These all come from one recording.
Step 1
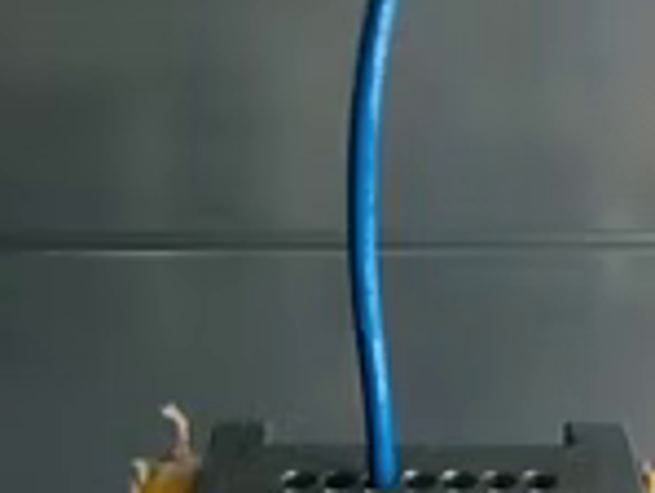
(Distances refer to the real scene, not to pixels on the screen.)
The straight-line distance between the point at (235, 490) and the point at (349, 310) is 12 cm.
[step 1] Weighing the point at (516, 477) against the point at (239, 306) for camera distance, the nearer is the point at (516, 477).
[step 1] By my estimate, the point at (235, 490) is 12 cm from the camera.
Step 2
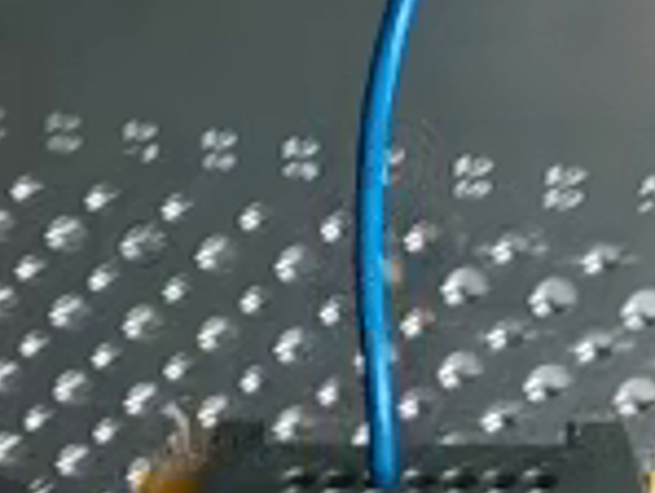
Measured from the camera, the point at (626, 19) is 27 cm away.
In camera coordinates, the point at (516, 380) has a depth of 29 cm.
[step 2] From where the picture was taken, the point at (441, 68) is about 28 cm away.
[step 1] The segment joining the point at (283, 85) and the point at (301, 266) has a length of 3 cm.
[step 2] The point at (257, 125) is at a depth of 30 cm.
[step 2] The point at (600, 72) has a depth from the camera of 27 cm.
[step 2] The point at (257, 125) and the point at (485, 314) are 7 cm apart.
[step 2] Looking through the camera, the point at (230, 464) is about 12 cm away.
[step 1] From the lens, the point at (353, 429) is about 24 cm away.
